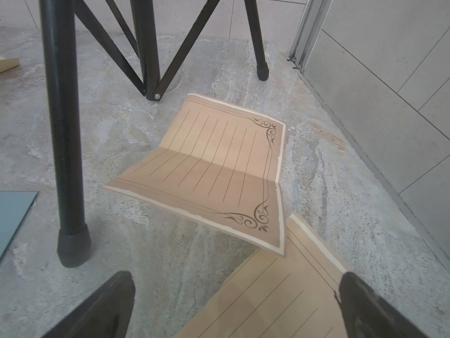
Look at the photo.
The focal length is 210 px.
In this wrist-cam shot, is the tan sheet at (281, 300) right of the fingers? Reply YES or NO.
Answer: YES.
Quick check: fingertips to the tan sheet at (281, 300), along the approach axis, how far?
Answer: 1.3 inches along the approach axis.
